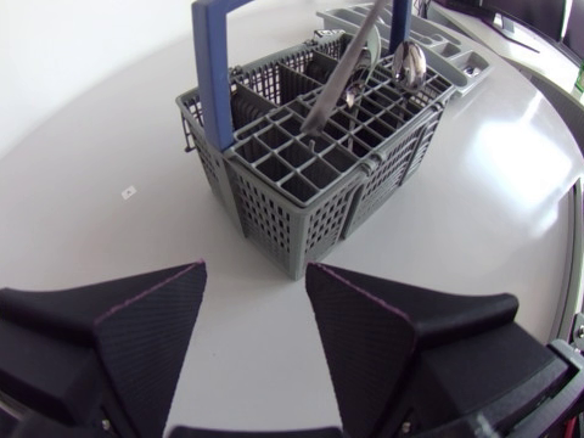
point [279, 40] z distance from camera: 50.4 cm
nearest to cam (point [470, 161]|point [91, 61]): Point [470, 161]
more distant of point [141, 104] / point [388, 94]: Point [141, 104]
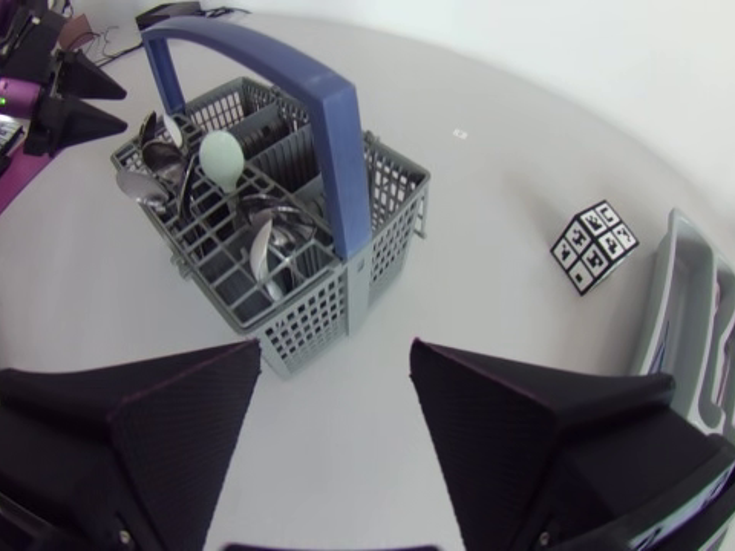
point [383, 508] z distance from camera: 21.3 cm
nearest to cam (point [604, 57]|point [210, 421]): Point [210, 421]
more distant of point [495, 138] / point [365, 22]: Point [365, 22]
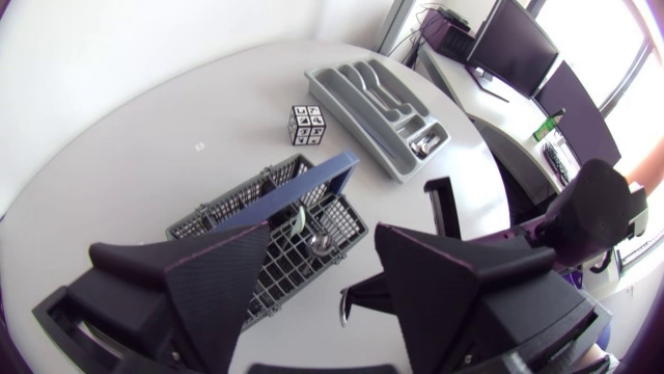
point [350, 111] z distance from camera: 59.1 cm
nearest to cam (point [323, 55]|point [414, 38]): Point [323, 55]
more distant of point [388, 175] / point [238, 210]: Point [388, 175]
